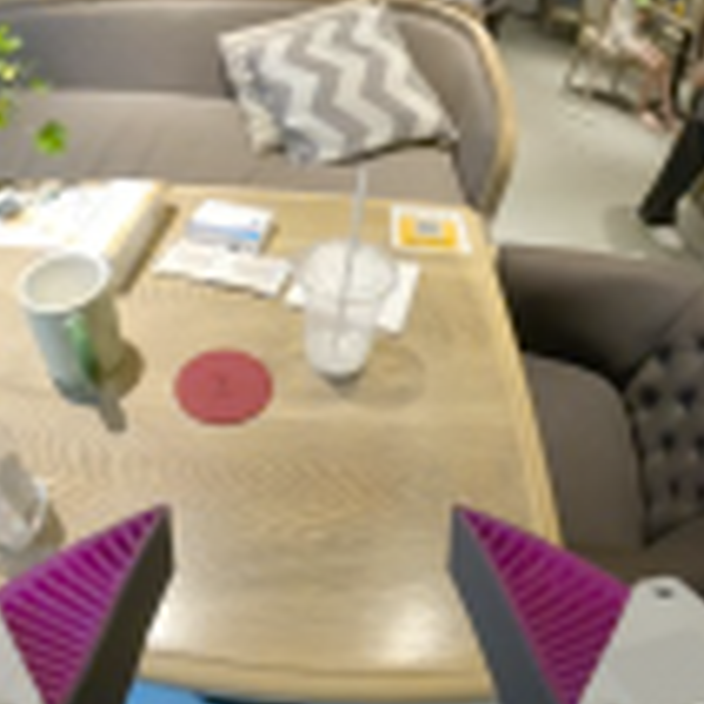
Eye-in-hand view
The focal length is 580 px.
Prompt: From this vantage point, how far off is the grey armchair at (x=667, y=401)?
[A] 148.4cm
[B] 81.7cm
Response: B

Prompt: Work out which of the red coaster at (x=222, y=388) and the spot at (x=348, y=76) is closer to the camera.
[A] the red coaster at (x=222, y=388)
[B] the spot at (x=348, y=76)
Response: A

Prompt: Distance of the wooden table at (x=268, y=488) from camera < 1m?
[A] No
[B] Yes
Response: B

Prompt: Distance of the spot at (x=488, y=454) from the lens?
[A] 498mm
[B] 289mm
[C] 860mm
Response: A

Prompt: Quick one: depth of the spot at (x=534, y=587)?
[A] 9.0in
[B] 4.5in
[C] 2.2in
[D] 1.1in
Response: B

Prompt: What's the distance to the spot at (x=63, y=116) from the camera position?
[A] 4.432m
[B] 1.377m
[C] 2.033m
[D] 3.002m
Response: B

